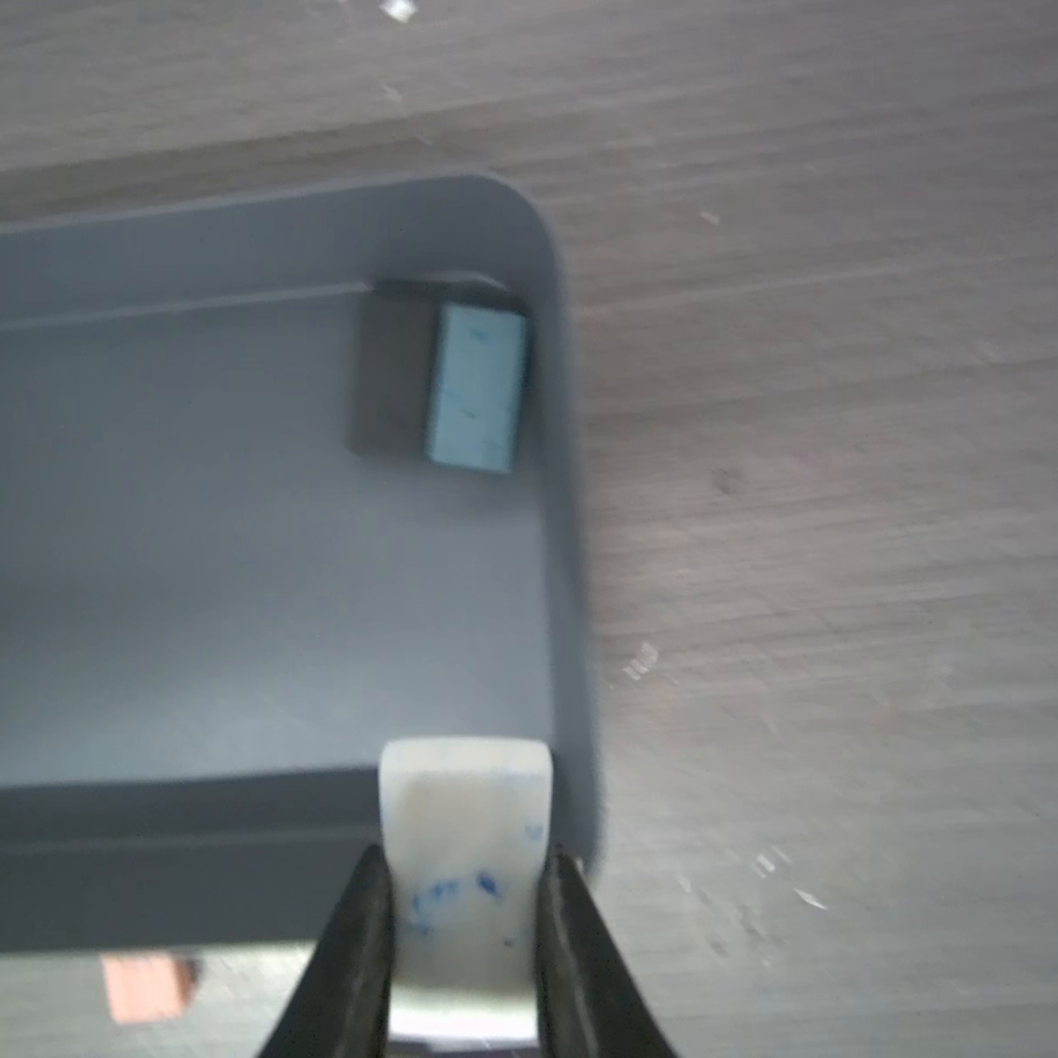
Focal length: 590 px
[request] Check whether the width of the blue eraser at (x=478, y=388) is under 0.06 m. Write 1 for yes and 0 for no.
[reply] 1
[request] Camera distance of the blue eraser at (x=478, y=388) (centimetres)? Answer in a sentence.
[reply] The blue eraser at (x=478, y=388) lies at roughly 18 cm from the camera.
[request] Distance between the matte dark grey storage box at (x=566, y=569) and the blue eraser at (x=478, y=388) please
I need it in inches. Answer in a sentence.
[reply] Measured in 3D, the distance from the matte dark grey storage box at (x=566, y=569) to the blue eraser at (x=478, y=388) is 2 in.
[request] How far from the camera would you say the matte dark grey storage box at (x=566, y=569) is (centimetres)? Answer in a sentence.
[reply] The camera is separated from the matte dark grey storage box at (x=566, y=569) by 18 cm.
